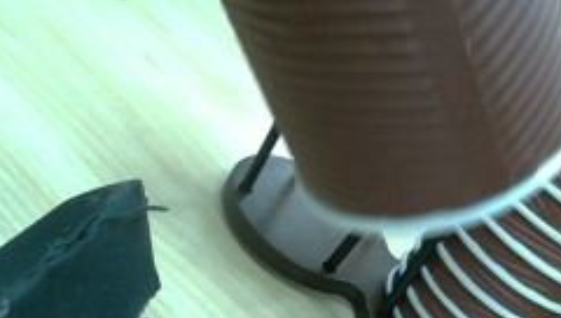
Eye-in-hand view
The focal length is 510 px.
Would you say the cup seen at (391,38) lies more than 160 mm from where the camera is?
No
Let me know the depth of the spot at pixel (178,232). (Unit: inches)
The depth of the spot at pixel (178,232) is 9.9 in.
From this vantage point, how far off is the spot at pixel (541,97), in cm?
The z-distance from the camera to the spot at pixel (541,97) is 8.9 cm.
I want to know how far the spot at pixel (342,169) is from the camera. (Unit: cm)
The spot at pixel (342,169) has a depth from the camera of 10.0 cm.
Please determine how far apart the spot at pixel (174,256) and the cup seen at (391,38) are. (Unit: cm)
The spot at pixel (174,256) and the cup seen at (391,38) sit about 18.1 cm from each other.
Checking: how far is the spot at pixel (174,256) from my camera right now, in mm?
The z-distance from the camera to the spot at pixel (174,256) is 237 mm.
